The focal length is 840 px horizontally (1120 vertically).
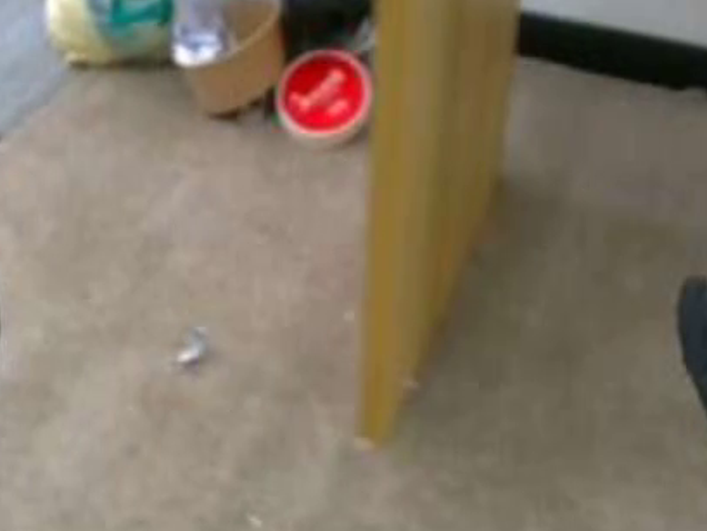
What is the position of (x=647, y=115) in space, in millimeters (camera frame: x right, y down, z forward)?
(355, -137, 1067)

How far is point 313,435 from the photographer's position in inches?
26.64

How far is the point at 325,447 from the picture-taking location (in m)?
0.668

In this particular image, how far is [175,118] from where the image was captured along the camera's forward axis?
1.028 meters

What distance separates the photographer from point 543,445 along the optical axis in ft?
2.232

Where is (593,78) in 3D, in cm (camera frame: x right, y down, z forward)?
(30.9, -18.1, 113.2)

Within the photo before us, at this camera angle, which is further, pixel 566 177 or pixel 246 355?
pixel 566 177

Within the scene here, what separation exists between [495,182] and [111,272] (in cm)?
41.7

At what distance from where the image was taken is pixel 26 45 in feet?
3.864

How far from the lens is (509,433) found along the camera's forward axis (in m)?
0.688

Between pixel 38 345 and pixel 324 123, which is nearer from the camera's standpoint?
pixel 38 345

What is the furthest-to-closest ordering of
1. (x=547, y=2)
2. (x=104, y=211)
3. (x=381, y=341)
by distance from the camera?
1. (x=547, y=2)
2. (x=104, y=211)
3. (x=381, y=341)

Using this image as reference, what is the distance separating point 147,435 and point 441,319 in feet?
0.916

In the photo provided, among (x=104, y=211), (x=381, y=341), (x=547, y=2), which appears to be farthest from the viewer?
(x=547, y=2)

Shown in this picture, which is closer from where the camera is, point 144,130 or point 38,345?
point 38,345

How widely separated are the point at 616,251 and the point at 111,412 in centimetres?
51.0

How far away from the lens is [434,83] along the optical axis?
603 mm

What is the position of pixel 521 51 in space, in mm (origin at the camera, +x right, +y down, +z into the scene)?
(223, -217, 1172)

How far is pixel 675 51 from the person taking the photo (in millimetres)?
1099

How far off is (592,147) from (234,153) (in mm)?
417

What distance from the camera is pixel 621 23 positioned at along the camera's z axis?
3.668 feet

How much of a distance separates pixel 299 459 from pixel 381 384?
7.8 centimetres

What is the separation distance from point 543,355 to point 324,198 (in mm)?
280
